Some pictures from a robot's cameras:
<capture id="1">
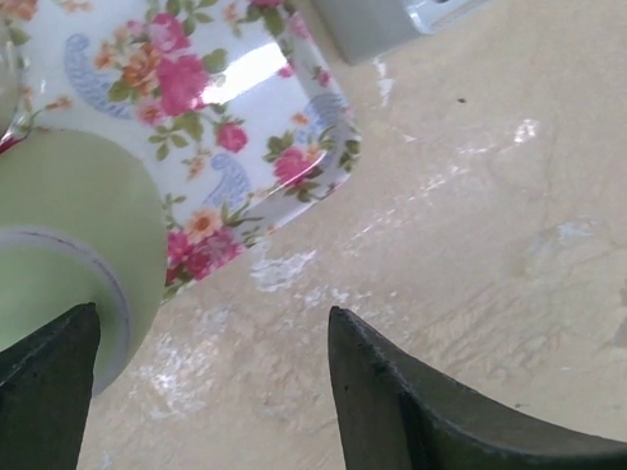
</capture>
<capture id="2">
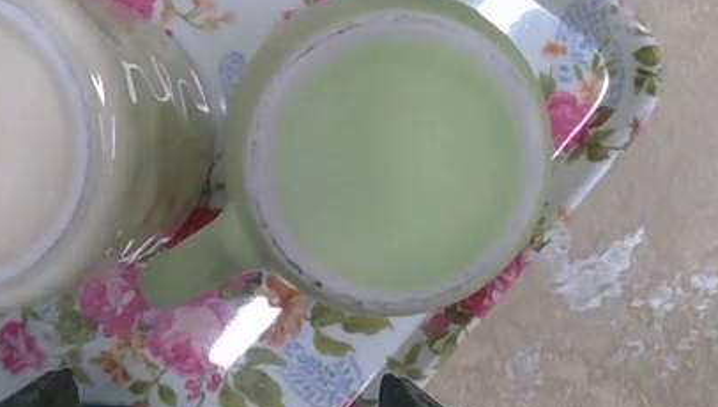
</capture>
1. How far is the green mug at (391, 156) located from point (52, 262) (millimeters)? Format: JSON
{"result_mm": 80}
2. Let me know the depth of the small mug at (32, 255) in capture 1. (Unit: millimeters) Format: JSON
{"result_mm": 139}
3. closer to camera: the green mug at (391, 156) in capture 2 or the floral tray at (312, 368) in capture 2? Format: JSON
{"result": "green mug"}
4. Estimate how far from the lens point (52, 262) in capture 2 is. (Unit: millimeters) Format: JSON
{"result_mm": 165}
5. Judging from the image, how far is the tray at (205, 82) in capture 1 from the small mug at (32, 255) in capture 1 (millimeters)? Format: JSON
{"result_mm": 119}
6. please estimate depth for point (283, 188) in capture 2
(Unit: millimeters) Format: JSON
{"result_mm": 147}
